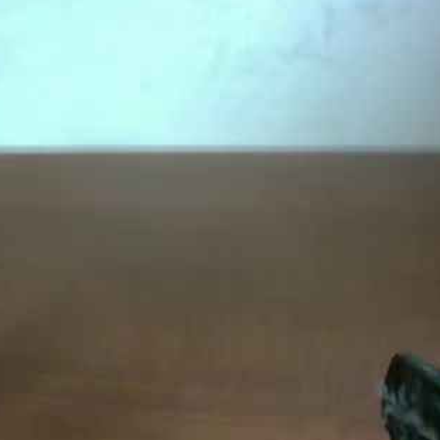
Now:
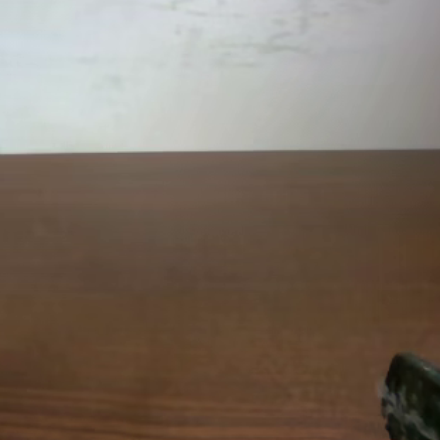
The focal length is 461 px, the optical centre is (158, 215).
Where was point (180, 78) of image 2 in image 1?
[208, 83]
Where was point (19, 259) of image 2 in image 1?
[64, 258]
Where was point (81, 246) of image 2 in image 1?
[118, 246]
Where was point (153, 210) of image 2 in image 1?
[182, 211]
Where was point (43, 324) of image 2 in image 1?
[88, 319]
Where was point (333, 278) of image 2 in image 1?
[343, 282]
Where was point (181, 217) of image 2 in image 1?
[208, 219]
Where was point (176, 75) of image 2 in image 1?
[204, 80]
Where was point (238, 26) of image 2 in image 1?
[265, 35]
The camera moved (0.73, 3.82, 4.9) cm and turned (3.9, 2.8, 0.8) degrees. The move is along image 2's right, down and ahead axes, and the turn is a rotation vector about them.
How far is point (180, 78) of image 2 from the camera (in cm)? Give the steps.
Same point in image 1: (208, 83)
Lens distortion: small
Without the rotation = (208, 83) rotated by (-3.9, -2.8, -0.8) degrees = (183, 116)
Shift in y = 116 − 78 = 38 px
Pixels from centre = 116 − 215 = -99 px
Depth = (focal length × move down − pixels from centre × move ahead) ÷ shift = (461 × 3.82 − (-99) × 4.9) ÷ 38 = (1761.02 − (-485.1)) ÷ 38 = 2246.12 ÷ 38 = 59.1 cm
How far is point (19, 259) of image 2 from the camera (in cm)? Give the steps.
Same point in image 1: (64, 258)
Lens distortion: small
Without the rotation = (64, 258) rotated by (-3.9, -2.8, -0.8) degrees = (40, 292)
Shift in y = 292 − 259 = 33 px
Pixels from centre = 292 − 215 = 77 px
Depth = (focal length × move down − pixels from centre × move ahead) ÷ shift = (461 × 3.82 − 77 × 4.9) ÷ 33 = (1761.02 − 377.3) ÷ 33 = 1383.72 ÷ 33 = 41.9 cm
